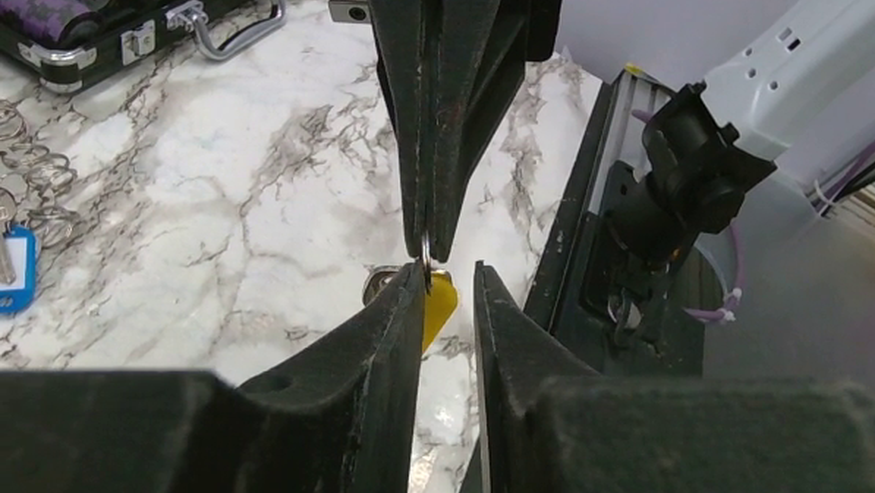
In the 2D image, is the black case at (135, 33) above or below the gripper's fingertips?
above
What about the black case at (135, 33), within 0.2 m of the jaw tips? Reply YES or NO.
NO
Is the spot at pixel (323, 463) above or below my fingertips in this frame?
below
